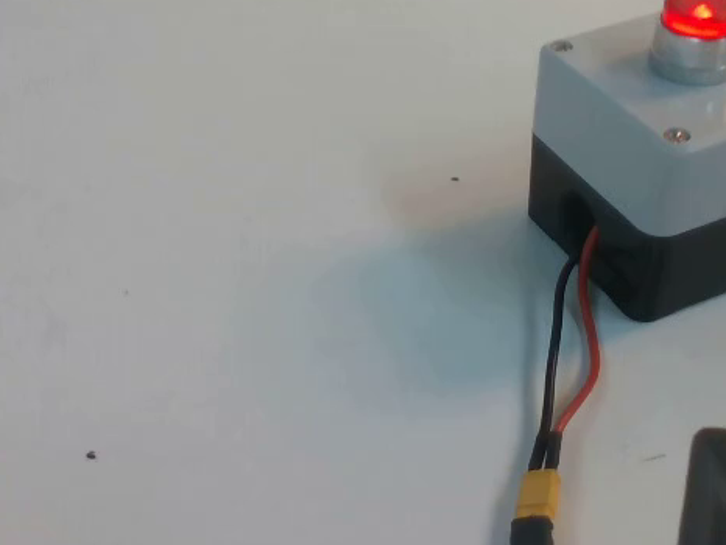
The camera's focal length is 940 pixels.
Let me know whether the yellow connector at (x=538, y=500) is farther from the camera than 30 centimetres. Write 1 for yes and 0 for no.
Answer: 0
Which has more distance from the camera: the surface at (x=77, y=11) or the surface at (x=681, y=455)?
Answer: The surface at (x=77, y=11)
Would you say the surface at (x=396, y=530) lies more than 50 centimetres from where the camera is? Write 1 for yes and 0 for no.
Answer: 0
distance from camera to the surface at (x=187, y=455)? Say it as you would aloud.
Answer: Twenty-seven centimetres
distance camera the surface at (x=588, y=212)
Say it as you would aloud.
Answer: Thirty-one centimetres
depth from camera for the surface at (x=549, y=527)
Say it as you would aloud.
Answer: Twenty-four centimetres
